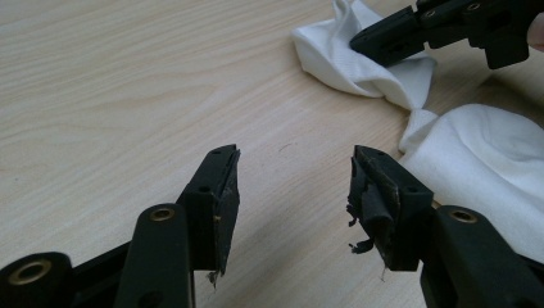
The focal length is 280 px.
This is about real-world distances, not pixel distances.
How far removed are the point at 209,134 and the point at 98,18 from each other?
0.13 meters

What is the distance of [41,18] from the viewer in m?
0.18

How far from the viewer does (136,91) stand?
0.528 feet

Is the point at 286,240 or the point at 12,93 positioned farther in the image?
the point at 12,93

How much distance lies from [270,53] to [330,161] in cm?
9.2

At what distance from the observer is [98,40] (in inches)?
7.08

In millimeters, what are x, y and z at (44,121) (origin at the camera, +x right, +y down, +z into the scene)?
(-118, -17, 143)

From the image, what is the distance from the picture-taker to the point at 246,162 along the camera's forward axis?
144mm

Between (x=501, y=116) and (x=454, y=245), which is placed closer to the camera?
(x=454, y=245)

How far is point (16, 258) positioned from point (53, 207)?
0.86 inches

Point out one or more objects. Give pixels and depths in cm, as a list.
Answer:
- white sock (476, 159): 15.5 cm

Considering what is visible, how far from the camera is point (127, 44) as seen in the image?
0.595 feet

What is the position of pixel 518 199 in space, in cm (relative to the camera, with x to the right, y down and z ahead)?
(13.4, 2.5, 15.0)

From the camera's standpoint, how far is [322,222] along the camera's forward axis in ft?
0.43

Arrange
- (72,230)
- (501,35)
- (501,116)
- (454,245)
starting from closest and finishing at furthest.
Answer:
(454,245)
(72,230)
(501,35)
(501,116)

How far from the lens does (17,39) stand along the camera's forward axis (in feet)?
0.56

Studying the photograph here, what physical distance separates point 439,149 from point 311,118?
0.07 metres

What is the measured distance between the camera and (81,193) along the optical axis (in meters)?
0.12
